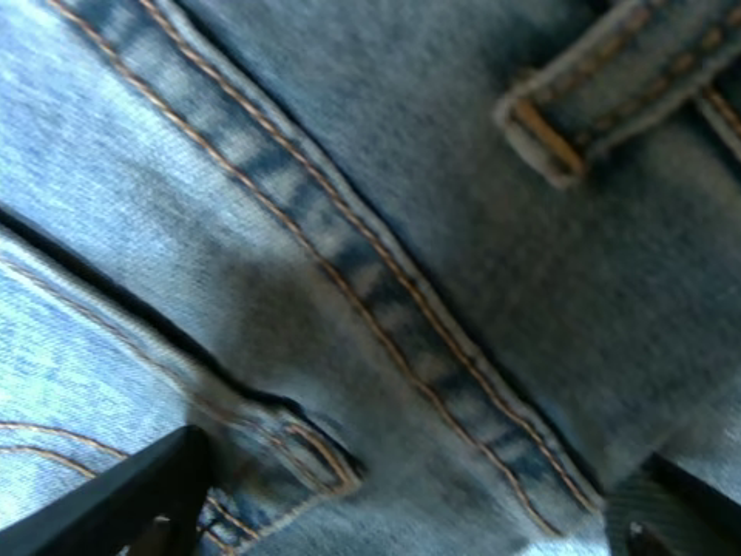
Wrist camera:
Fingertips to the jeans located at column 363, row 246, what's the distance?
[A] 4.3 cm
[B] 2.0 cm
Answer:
[A]
